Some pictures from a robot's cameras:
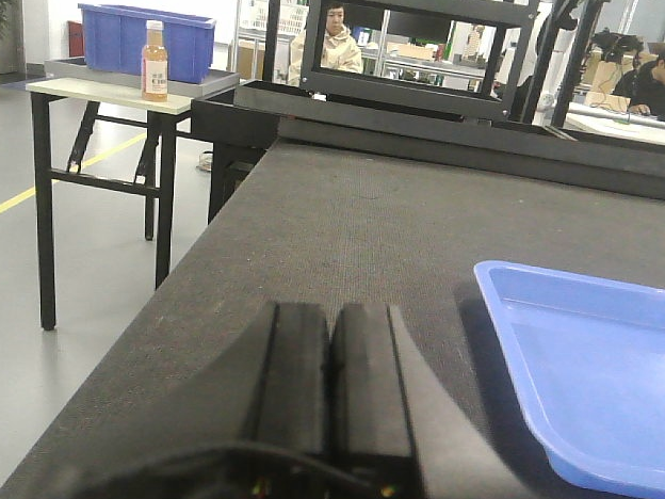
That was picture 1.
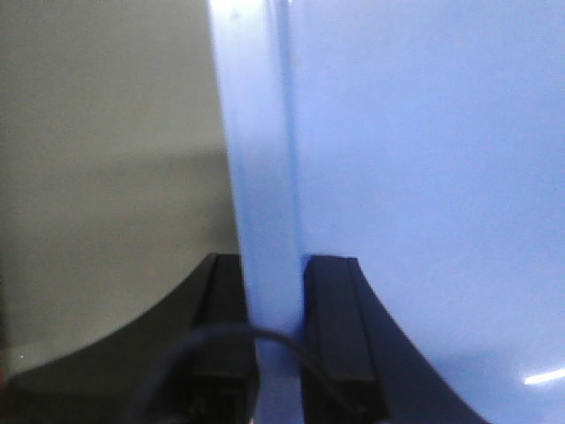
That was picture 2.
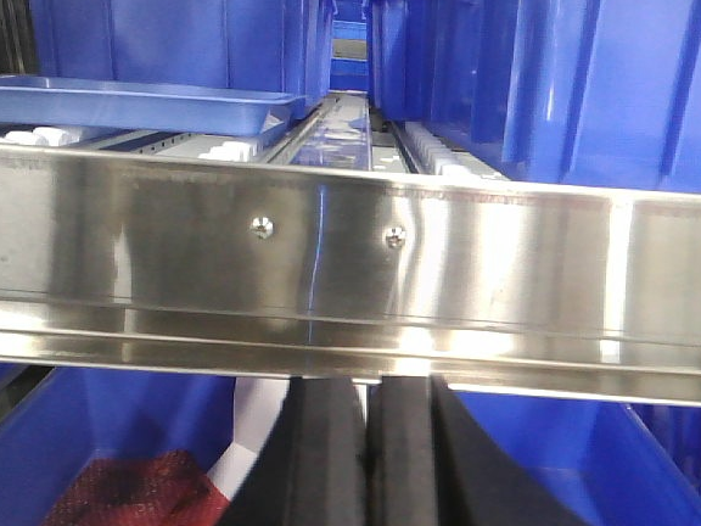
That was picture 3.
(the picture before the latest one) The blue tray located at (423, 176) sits 13.9 centimeters from the camera.
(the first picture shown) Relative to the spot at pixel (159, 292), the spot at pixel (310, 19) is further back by 102.2 centimeters.
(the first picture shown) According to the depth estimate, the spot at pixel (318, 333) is 10.0 centimeters from the camera.
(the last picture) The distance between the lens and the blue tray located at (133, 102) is 48.0 centimeters.
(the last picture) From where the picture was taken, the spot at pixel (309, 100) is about 76.7 centimeters away.
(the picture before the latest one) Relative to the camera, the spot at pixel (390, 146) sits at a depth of 13.7 centimeters.
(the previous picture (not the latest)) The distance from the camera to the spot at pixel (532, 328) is 15.5 centimeters.
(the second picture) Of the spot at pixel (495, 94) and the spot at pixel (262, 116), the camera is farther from the spot at pixel (495, 94).
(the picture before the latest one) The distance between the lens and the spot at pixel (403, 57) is 13.1 centimeters.
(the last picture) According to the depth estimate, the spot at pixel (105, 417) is 86.4 centimeters from the camera.
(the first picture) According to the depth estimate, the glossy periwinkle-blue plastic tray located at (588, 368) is 41.0 centimeters from the camera.
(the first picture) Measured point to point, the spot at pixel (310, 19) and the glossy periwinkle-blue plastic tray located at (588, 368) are 127.5 centimeters apart.
